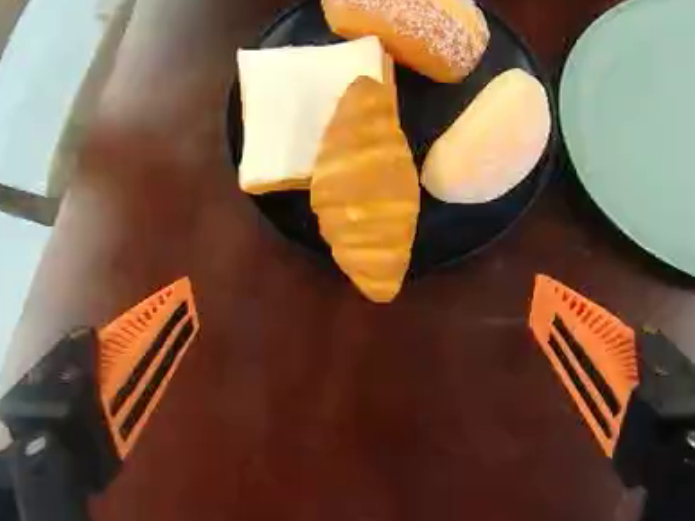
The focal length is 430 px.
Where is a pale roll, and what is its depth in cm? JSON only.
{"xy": [487, 137], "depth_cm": 28.8}
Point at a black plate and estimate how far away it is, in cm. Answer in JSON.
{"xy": [448, 232], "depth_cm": 31.4}
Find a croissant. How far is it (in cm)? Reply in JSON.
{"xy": [369, 193], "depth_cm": 25.5}
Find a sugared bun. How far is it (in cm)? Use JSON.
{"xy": [408, 18], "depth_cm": 31.6}
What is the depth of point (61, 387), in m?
0.103
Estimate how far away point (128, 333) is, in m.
0.139
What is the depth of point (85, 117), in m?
0.594
